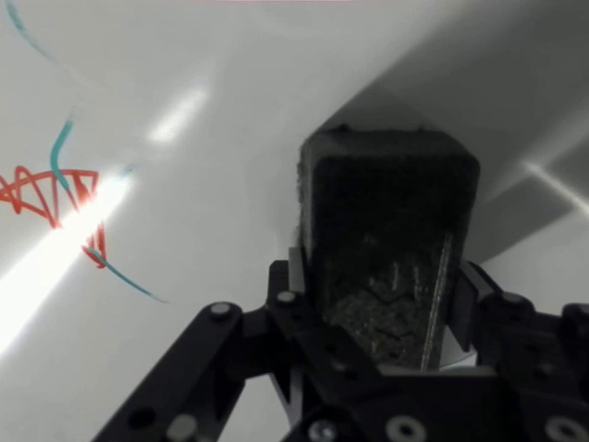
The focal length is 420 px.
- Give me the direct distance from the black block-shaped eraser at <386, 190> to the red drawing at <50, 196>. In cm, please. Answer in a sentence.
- As the crow flies, the black block-shaped eraser at <386, 190> to the red drawing at <50, 196> is 12.1 cm.
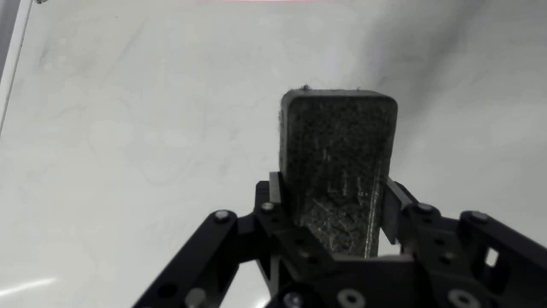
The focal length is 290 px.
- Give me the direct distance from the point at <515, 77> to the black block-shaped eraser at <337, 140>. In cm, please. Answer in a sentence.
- As the crow flies, the point at <515, 77> to the black block-shaped eraser at <337, 140> is 27.8 cm.
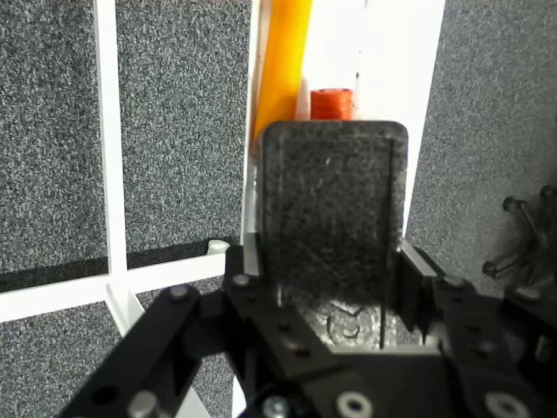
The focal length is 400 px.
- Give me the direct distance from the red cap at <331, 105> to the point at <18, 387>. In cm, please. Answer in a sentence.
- As the crow flies, the red cap at <331, 105> to the point at <18, 387> is 106.0 cm.
